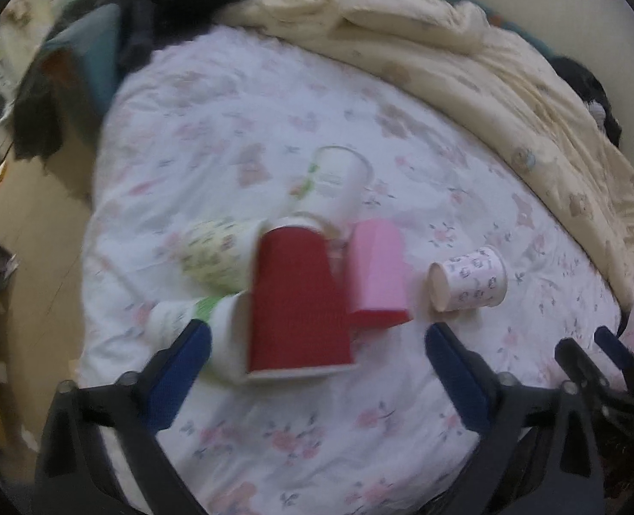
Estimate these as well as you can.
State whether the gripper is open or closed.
Open
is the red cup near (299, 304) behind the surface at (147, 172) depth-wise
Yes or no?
no
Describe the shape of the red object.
Tapered, wider at one end
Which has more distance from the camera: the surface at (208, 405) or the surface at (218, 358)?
the surface at (208, 405)
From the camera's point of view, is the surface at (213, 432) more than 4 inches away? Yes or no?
yes
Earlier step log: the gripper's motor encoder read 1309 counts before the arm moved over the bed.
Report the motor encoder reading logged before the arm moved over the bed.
The motor encoder read 1309 counts.
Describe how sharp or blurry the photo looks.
Slightly blurry and soft
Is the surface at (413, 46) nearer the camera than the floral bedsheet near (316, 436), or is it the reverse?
the floral bedsheet near (316, 436)
